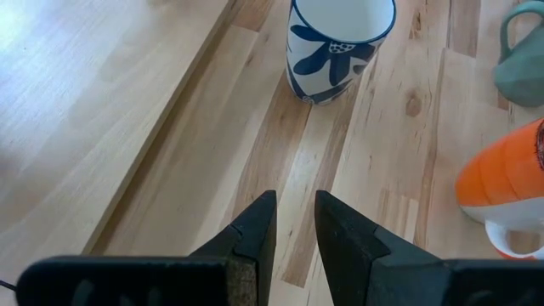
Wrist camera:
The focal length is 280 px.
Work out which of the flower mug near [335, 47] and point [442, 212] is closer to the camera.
The nearer one is the flower mug near [335, 47].
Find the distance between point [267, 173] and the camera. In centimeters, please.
27.0 centimeters or so.
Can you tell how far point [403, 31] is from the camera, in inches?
Looks like 13.8 inches.
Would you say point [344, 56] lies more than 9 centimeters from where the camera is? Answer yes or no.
yes
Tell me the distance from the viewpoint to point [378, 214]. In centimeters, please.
26.5 centimeters.
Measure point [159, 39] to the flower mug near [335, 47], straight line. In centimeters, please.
~16.7 centimeters
